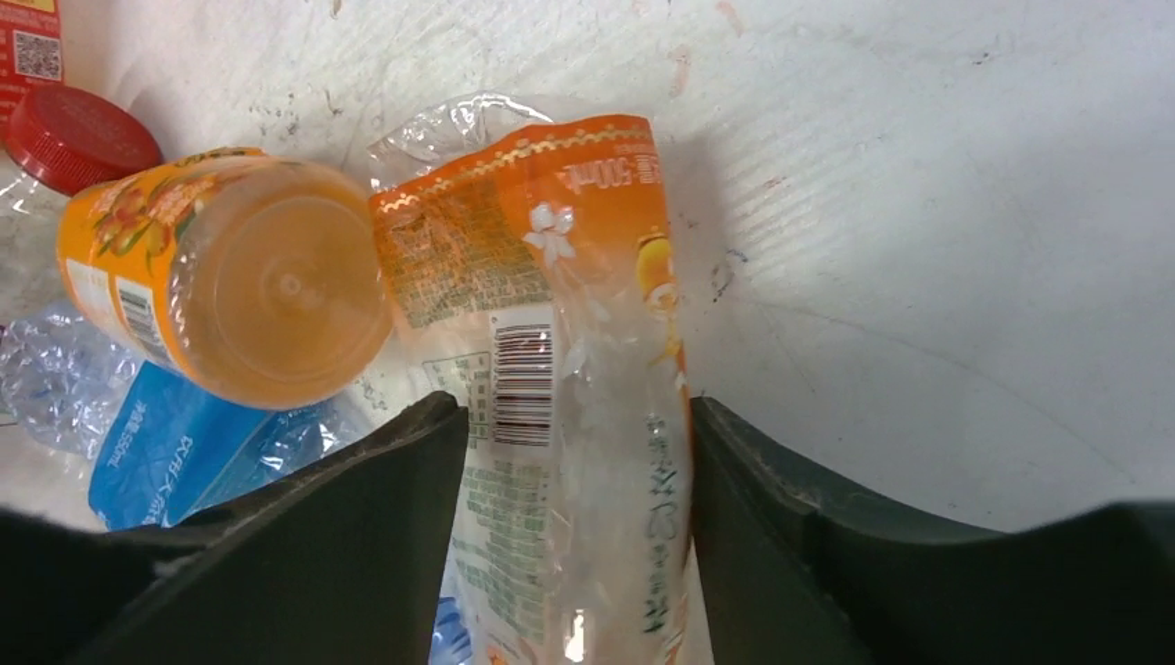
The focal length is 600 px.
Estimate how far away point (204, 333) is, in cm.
13.2
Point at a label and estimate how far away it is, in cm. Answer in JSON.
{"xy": [38, 45], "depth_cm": 20.8}
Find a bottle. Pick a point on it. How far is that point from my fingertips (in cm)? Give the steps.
Where the fingertips would meet: pixel (571, 405), depth ≈ 14.9 cm
Bottle: pixel (218, 248), depth ≈ 13.0 cm
Forward = object depth − fingertip depth = 13.0 − 14.9 = -1.9 cm
Right of the fingertips ≈ -7.7 cm
Down from the fingertips ≈ -3.6 cm
Straight-line distance = √(forward² + right² + down²) = √((-1.9)² + (-7.7)² + (-3.6)²) = 8.7 cm
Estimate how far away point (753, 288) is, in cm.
14.3
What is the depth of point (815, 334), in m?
0.139
